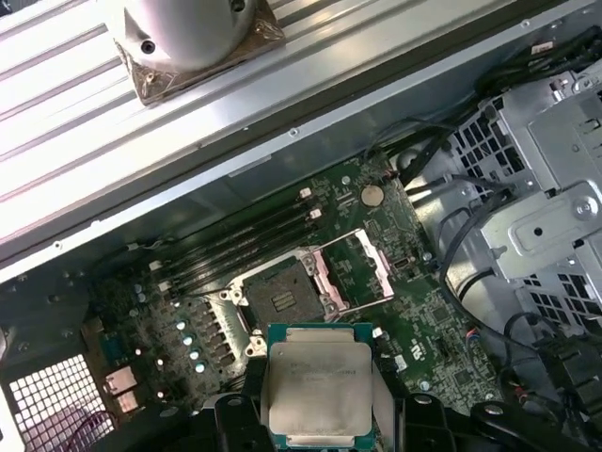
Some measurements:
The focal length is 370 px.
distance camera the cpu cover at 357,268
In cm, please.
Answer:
Around 33.8 cm
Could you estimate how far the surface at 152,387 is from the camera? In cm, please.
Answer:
Around 33.3 cm
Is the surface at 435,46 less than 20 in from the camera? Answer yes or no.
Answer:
Yes
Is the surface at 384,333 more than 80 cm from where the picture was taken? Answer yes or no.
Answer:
No
